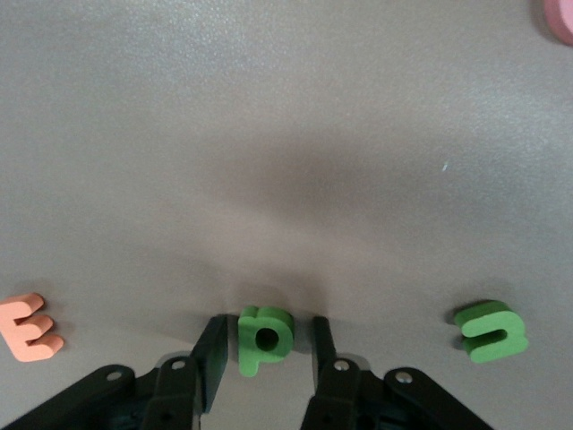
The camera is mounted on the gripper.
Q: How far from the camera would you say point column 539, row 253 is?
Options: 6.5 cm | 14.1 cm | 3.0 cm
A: 14.1 cm
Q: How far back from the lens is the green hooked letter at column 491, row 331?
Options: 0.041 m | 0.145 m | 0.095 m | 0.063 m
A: 0.145 m
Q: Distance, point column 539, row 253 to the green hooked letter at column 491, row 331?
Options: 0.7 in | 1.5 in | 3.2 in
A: 1.5 in
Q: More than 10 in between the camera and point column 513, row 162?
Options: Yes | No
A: No
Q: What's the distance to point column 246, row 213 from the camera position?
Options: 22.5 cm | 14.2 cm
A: 14.2 cm
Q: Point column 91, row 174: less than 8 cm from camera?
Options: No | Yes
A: No
